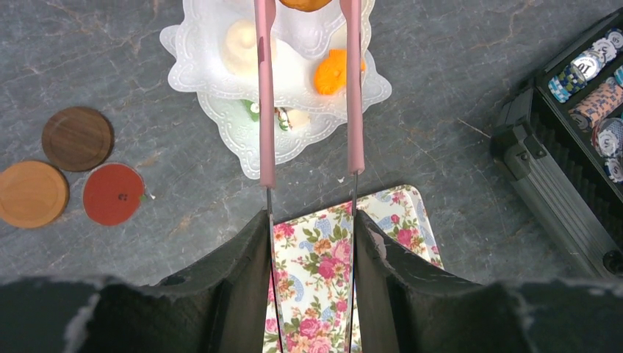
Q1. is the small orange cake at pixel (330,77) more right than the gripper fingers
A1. Yep

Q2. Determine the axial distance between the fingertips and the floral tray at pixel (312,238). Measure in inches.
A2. 5.6 inches

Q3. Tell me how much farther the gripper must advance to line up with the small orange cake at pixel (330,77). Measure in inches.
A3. 8.2 inches

